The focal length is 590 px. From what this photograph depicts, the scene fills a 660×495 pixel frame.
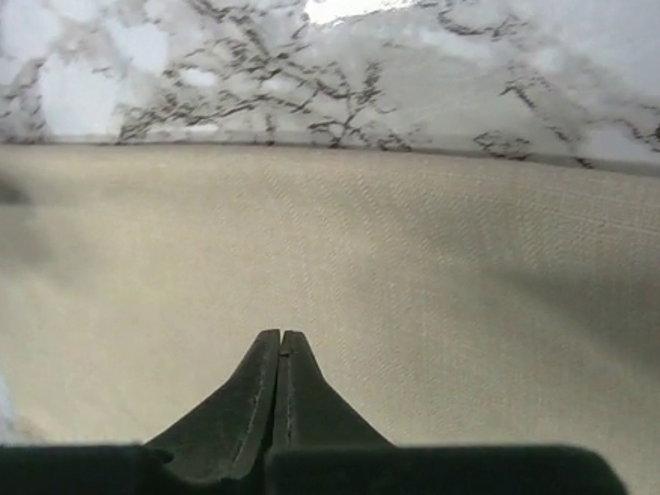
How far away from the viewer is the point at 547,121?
5.40 inches

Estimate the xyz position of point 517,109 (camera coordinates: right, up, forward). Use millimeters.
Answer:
(44, 32, 140)

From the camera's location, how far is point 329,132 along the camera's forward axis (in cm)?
17.7

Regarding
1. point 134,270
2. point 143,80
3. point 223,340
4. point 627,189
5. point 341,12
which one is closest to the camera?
point 627,189

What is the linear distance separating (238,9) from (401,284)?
0.10 m

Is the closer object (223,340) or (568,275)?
(568,275)

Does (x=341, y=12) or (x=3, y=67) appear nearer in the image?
(x=341, y=12)

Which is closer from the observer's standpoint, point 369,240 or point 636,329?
point 636,329

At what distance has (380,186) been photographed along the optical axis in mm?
173

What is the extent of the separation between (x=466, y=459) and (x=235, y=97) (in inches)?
6.92

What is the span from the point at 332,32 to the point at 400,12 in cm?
2.2

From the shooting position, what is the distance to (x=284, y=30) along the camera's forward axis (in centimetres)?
17.2

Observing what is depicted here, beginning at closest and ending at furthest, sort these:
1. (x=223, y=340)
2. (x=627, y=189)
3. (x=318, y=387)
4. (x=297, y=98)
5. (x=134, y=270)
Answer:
(x=318, y=387) → (x=627, y=189) → (x=297, y=98) → (x=223, y=340) → (x=134, y=270)

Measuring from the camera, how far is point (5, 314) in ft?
1.39

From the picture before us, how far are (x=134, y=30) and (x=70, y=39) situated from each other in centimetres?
4.5

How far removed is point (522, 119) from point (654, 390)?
73 mm

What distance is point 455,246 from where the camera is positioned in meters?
0.17

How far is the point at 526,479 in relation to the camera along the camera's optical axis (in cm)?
3.3

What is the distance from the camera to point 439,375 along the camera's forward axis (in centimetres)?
18.6

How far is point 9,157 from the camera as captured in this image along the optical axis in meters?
0.32

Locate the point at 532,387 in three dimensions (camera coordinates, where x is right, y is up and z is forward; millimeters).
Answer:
(57, -39, 167)

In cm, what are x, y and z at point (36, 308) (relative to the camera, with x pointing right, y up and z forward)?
(-19.2, -4.0, 37.8)

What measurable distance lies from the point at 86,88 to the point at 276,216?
4.28 inches
